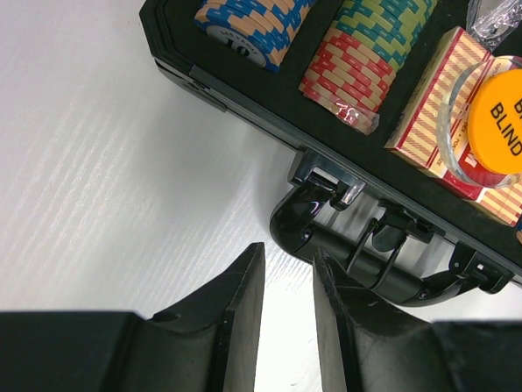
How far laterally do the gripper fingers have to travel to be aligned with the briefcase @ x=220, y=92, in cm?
Left by 2.9 centimeters
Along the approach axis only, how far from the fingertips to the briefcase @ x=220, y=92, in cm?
5.3 centimeters
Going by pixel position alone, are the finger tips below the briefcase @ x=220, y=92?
Yes
